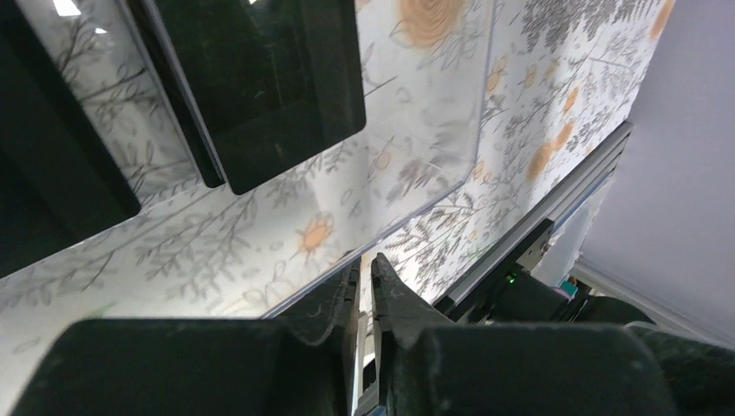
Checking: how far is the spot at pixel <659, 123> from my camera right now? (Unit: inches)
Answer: 19.1 in.
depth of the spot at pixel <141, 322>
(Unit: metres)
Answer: Estimated at 0.034 m.
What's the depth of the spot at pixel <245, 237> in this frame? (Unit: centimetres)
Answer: Close to 14.7 cm.
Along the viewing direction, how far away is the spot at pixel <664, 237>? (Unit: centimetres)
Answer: It's about 56.2 cm away.
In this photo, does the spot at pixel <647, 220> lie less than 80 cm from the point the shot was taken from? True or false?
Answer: True
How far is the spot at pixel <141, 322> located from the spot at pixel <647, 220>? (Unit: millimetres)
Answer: I'd say 698 mm.
